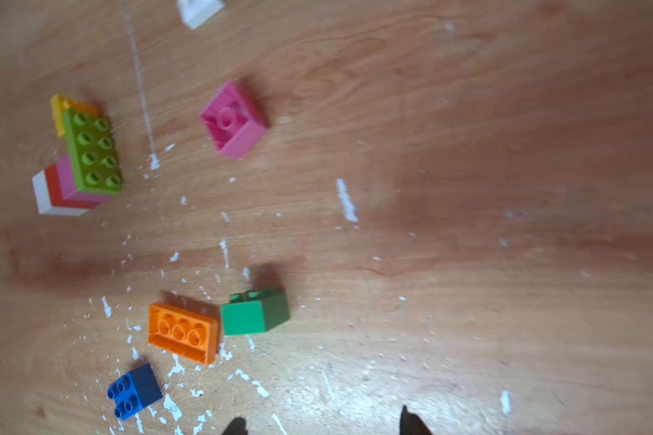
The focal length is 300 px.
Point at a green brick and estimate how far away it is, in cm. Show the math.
Pixel: (255, 312)
Edges: (221, 316), (288, 307)
Size in the image = √((288 - 221)² + (316 - 307)²) = 68 px
Physical size ≈ 4.4 cm
Distance from the camera = focal length · physical size / size in the image = 300 · 4.4 / 68 = 19.4 cm
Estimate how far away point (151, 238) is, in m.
0.27
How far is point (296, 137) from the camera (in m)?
0.21
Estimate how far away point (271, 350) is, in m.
0.22
